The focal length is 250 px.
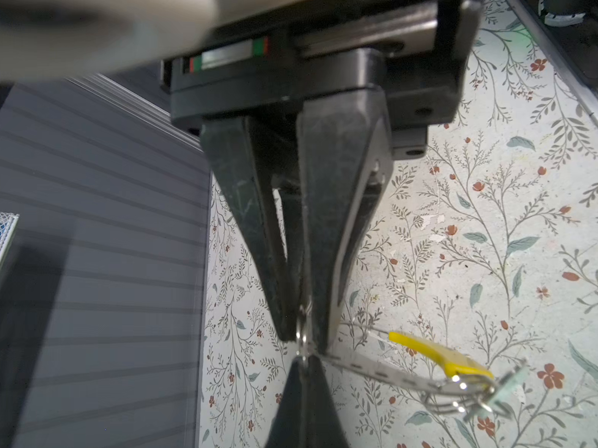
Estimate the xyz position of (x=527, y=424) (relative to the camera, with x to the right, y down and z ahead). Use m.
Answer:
(0.209, 0.172, 0.228)

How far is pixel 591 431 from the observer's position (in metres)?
0.20

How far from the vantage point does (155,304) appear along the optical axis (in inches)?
23.13

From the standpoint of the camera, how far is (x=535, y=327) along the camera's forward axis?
0.24 m

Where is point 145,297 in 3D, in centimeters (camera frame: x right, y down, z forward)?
(-34.2, 15.4, 57.9)

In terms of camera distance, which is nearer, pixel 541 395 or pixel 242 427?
pixel 541 395

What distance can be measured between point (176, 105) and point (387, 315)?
33.1 cm

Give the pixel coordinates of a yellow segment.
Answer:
(436, 357)

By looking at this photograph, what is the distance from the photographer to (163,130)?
0.75m

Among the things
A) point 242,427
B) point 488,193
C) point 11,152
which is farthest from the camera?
point 11,152

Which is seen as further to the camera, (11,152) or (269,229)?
(11,152)

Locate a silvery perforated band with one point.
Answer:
[381,371]

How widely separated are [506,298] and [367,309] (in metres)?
0.16

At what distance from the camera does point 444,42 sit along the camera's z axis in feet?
0.23

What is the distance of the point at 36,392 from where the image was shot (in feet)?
1.37

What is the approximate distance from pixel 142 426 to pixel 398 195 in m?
0.62

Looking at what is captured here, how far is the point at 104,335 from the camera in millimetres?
503

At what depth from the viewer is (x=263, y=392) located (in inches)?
17.43

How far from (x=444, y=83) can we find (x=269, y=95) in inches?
2.03
